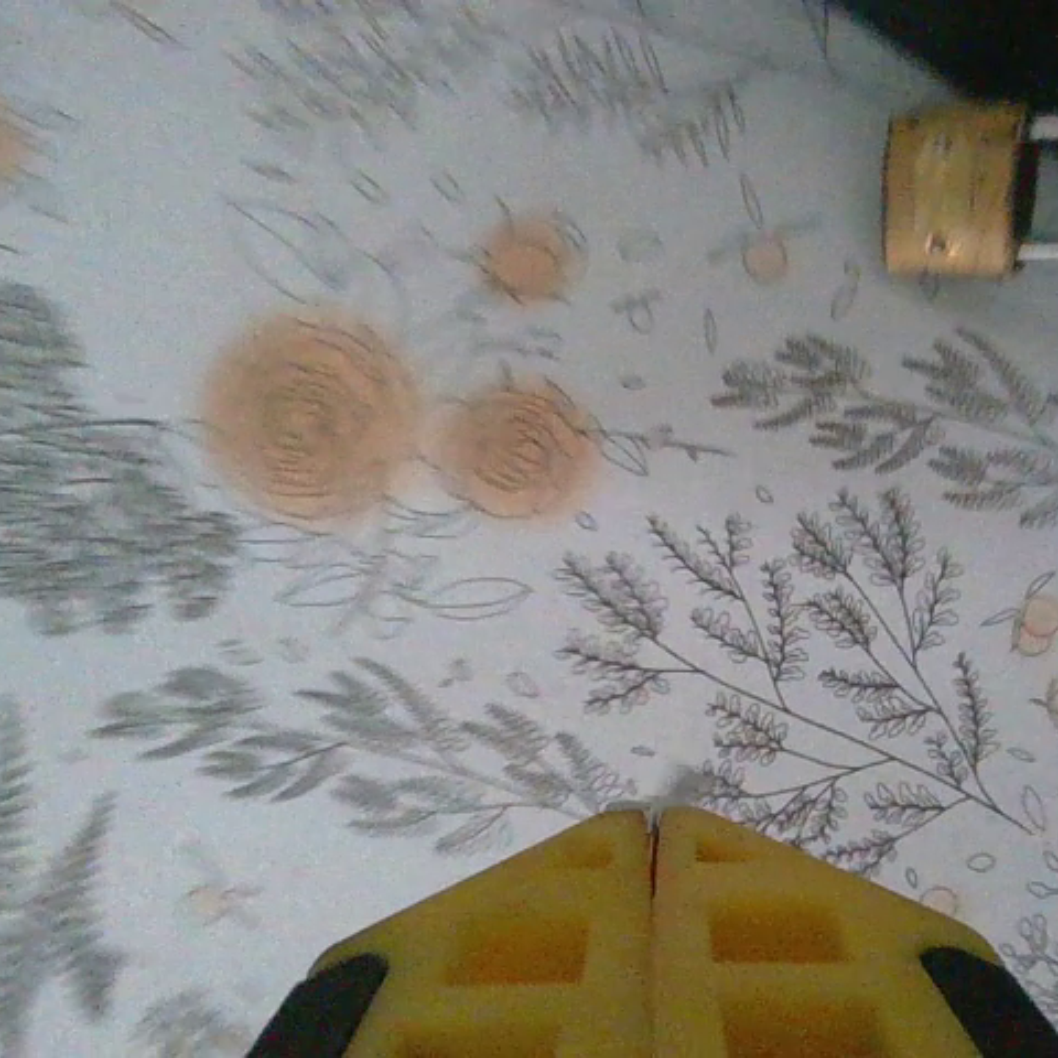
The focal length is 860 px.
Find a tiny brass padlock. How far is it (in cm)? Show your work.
Position in the image: (953, 155)
Edges: (950, 272), (957, 105)
Apparent size = √((957 − 950)² + (272 − 105)²) = 167 px
Real size ≈ 3.0 cm
Distance from the camera = focal length × real size / apparent size = 860 × 3.0 / 167 = 15.4 cm
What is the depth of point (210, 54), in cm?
16.4
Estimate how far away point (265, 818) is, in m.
0.179
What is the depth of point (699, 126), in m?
0.174
